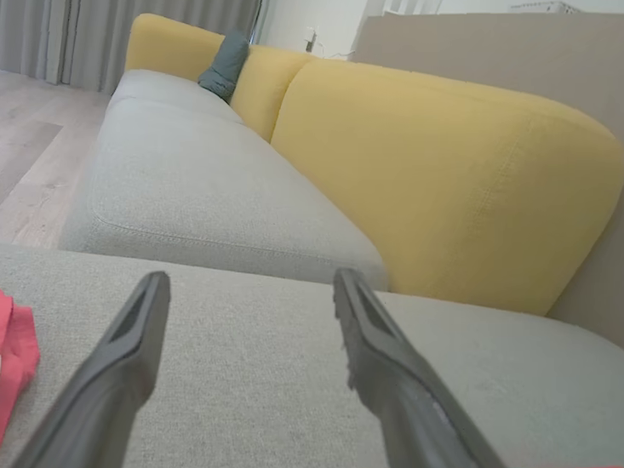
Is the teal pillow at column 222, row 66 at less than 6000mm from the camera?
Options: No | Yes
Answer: Yes
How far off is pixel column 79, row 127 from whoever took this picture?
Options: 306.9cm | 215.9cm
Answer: 215.9cm
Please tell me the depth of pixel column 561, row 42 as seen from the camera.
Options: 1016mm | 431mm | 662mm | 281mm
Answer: 1016mm
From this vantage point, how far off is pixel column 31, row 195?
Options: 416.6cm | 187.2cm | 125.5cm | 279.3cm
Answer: 125.5cm
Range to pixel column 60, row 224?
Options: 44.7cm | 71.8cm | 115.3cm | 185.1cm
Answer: 115.3cm
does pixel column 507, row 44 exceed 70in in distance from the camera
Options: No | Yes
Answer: No
